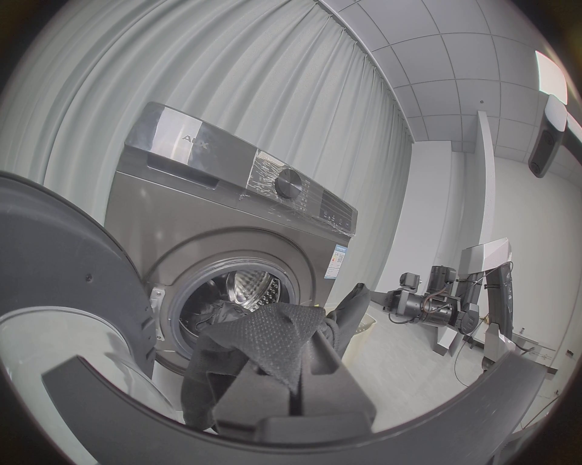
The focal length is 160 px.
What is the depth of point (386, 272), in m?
2.196
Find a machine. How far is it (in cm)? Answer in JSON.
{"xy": [217, 223], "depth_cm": 26.3}
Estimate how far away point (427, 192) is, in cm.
193.2
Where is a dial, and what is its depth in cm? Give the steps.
Location: (288, 183)
Edges: (277, 177), (301, 192)
Size in the image = √((301 − 277)² + (192 − 177)²) = 28 px
True size ≈ 5.9 cm
Distance from the camera = focal length × true size / size in the image = 160 × 5.9 / 28 = 33.7 cm
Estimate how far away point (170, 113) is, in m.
0.176
